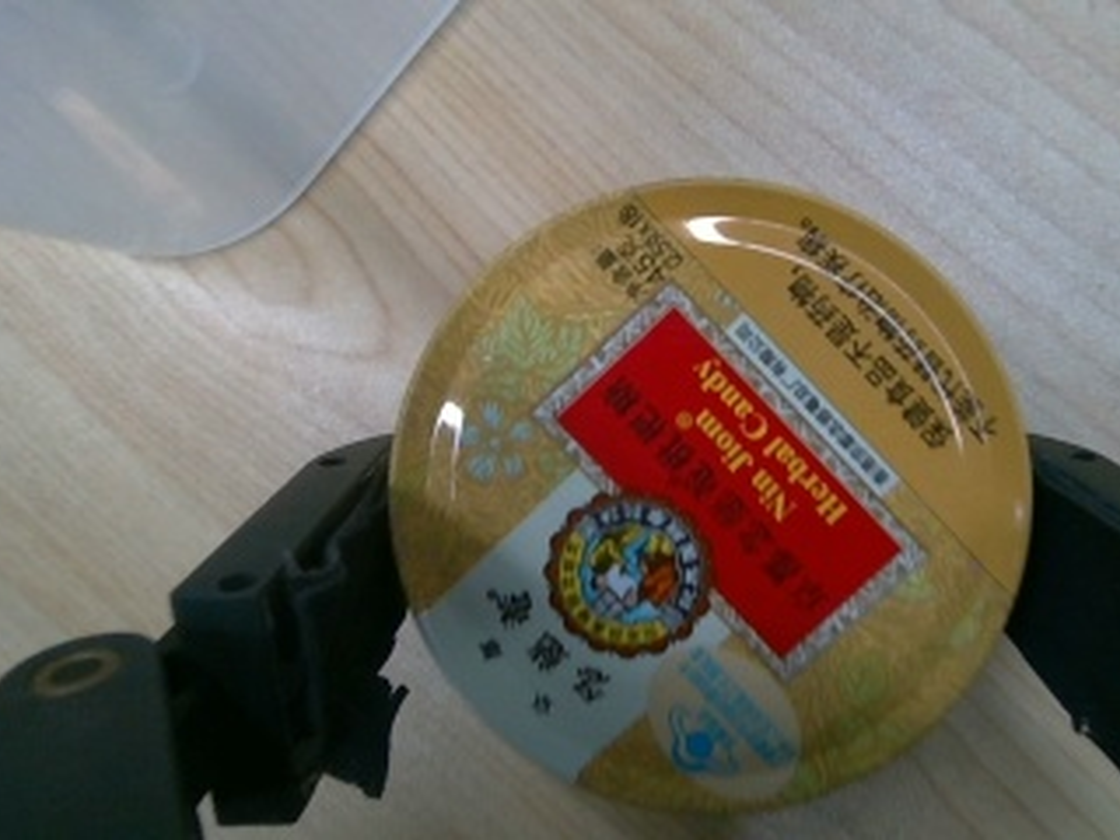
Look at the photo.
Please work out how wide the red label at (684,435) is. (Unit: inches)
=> Best guess: 0.6 inches.
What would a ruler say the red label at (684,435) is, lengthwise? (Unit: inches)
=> I'd say 1.4 inches.
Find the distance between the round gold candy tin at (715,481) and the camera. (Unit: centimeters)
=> Roughly 8.3 centimeters from the viewpoint.
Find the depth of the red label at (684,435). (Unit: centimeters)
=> I'd estimate 8.3 centimeters.
